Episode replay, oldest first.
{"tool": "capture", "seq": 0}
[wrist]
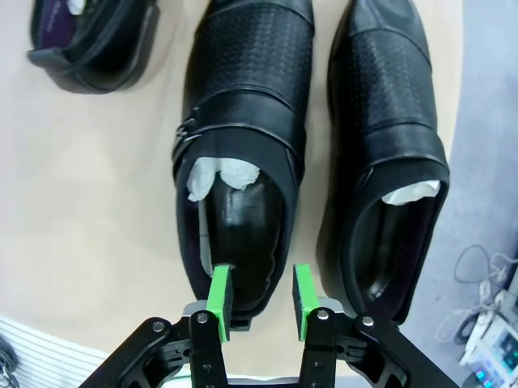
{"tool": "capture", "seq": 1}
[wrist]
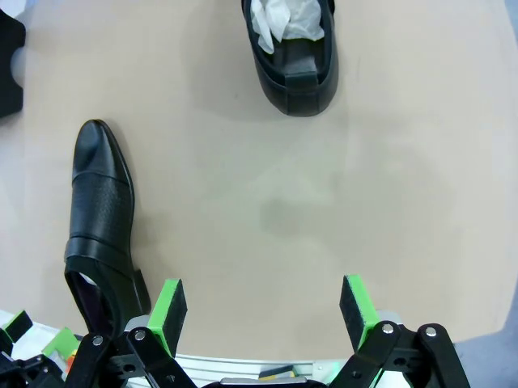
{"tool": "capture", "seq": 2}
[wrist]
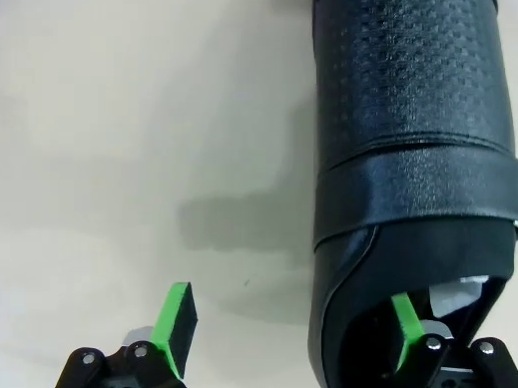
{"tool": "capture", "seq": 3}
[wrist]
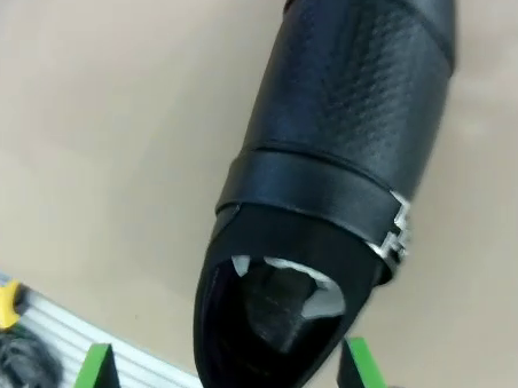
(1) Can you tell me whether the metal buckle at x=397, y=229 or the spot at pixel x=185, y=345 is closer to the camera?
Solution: Of the metal buckle at x=397, y=229 and the spot at pixel x=185, y=345, the camera is closer to the metal buckle at x=397, y=229.
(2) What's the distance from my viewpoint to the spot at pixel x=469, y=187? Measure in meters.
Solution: From where the picture was taken, the spot at pixel x=469, y=187 is about 0.213 meters away.
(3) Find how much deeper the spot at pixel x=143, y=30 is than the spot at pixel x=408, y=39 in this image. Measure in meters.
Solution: Along the optical axis, the spot at pixel x=143, y=30 is offset behind the spot at pixel x=408, y=39 by 0.068 meters.
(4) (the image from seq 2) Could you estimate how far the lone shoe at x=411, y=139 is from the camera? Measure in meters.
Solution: From where the picture was taken, the lone shoe at x=411, y=139 is about 0.101 meters away.
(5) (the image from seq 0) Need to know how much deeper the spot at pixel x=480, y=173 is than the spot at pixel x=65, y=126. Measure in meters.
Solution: With the spot at pixel x=65, y=126 set to zero depth, the spot at pixel x=480, y=173 sits at 0.947 meters.
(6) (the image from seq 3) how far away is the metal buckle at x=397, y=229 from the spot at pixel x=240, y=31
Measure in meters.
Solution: The estimated distance from the metal buckle at x=397, y=229 to the spot at pixel x=240, y=31 is 0.132 meters.
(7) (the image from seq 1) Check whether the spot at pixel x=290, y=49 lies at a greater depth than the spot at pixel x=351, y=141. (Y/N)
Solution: N
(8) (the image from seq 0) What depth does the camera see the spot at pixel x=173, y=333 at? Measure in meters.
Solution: The spot at pixel x=173, y=333 has a depth from the camera of 0.095 meters.
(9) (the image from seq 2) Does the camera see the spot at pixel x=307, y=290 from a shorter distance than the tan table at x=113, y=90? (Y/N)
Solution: N
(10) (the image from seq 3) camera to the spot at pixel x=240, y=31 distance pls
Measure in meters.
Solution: From the look of it, the spot at pixel x=240, y=31 is 0.214 meters from the camera.
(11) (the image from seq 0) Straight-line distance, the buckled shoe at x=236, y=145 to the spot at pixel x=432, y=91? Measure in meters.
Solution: Straight-line distance, the buckled shoe at x=236, y=145 to the spot at pixel x=432, y=91: 0.156 meters.
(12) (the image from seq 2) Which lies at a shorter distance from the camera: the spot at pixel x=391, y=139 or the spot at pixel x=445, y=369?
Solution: In the comparison between the spot at pixel x=391, y=139 and the spot at pixel x=445, y=369, the closer to the camera is the spot at pixel x=445, y=369.
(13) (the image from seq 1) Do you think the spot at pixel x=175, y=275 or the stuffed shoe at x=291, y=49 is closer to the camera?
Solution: Of the spot at pixel x=175, y=275 and the stuffed shoe at x=291, y=49, the one in front from the camera's view is the stuffed shoe at x=291, y=49.
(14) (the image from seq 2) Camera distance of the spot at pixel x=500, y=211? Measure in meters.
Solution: The distance from the camera to the spot at pixel x=500, y=211 comes out to 0.092 meters.
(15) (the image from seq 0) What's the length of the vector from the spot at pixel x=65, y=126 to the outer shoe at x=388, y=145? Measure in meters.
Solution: The estimated distance from the outer shoe at x=388, y=145 to the spot at pixel x=65, y=126 is 0.261 meters.
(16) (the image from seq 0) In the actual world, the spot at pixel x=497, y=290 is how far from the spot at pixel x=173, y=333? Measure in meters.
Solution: In the real scene, the spot at pixel x=497, y=290 and the spot at pixel x=173, y=333 are separated by 2.116 meters, point to point.
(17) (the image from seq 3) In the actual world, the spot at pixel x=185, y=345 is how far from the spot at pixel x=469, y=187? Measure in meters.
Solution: Taking depth into account, the spot at pixel x=185, y=345 and the spot at pixel x=469, y=187 are 0.225 meters apart.
